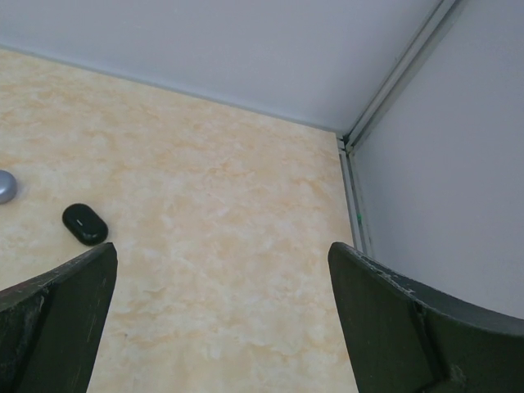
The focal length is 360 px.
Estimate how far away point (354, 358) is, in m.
0.118
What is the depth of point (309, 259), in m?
0.531
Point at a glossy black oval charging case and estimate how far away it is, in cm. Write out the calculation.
Pixel: (85, 224)
Edges: (73, 235), (96, 214)
Size in the image = sqrt((96 - 73)^2 + (235 - 214)^2) = 31 px
Actual size ≈ 3.8 cm
Depth = focal length * actual size / size in the image = 360 * 3.8 / 31 = 44.1 cm
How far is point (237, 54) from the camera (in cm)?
64.7
